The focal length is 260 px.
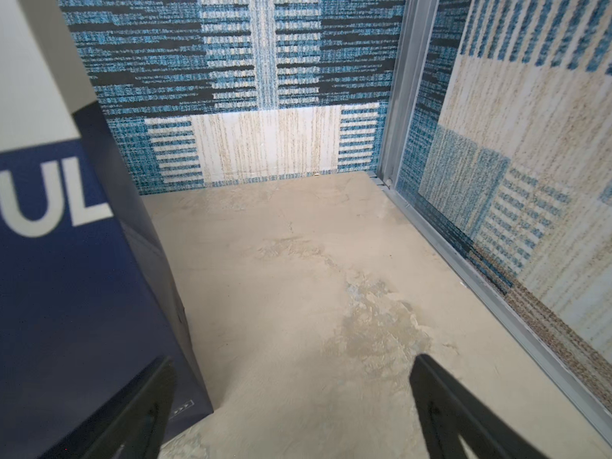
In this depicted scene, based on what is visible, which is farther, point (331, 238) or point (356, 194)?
point (356, 194)

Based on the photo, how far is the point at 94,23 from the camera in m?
0.322

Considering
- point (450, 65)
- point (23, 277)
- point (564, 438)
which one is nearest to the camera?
point (23, 277)

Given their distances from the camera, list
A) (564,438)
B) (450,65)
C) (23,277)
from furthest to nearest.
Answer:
1. (450,65)
2. (564,438)
3. (23,277)

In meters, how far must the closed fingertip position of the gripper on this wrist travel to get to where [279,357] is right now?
0.140

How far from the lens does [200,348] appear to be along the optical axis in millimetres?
227

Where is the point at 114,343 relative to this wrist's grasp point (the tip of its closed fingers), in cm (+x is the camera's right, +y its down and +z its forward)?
(-8.4, -0.1, 1.9)

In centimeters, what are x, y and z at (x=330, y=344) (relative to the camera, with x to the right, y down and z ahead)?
(2.1, 9.6, 23.4)

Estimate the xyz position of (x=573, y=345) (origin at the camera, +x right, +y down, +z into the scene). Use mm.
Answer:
(262, 106, 269)

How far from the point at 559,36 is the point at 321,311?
1.050ft

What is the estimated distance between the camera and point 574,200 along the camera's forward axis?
0.826 ft

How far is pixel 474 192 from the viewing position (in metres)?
0.356

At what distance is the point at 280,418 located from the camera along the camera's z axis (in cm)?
19.0

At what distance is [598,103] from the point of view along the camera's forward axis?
226 millimetres

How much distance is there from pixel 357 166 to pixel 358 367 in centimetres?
38.7

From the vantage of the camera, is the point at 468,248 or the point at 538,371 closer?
the point at 538,371

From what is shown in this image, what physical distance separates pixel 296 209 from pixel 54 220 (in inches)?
12.65

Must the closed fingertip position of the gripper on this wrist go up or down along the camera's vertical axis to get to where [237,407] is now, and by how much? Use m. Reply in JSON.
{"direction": "down", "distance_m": 0.075}

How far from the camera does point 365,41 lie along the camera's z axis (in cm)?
40.9

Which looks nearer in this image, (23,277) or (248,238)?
(23,277)

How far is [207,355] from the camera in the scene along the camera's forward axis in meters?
0.222

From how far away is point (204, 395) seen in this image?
0.171 meters

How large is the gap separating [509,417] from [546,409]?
0.031 m

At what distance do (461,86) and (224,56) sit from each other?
0.334 metres

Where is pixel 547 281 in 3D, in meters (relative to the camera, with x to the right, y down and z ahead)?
(0.251, 0.050, 0.283)

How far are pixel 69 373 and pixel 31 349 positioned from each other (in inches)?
0.83

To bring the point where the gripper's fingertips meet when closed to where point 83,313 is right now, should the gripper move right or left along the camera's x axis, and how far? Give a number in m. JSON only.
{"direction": "left", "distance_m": 0.087}
